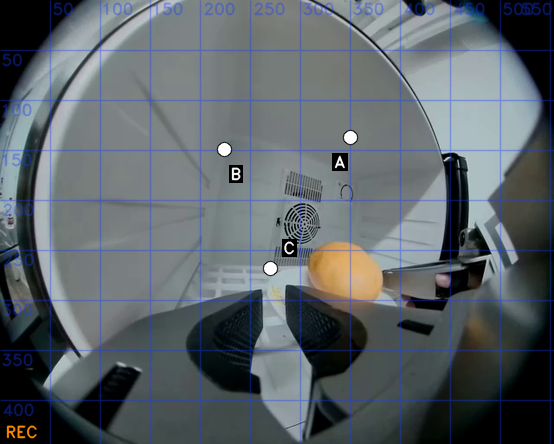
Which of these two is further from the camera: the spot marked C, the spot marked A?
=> The spot marked C
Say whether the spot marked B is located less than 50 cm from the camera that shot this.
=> Yes
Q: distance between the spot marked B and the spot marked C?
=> Approx. 21.7 cm
